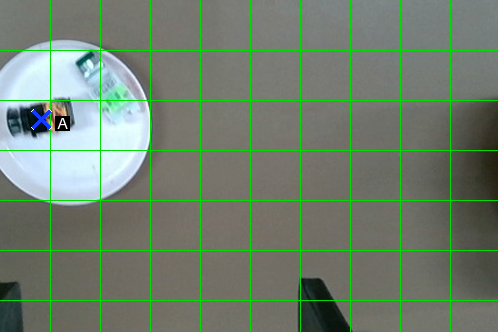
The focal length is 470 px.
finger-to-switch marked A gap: 38.7 centimeters
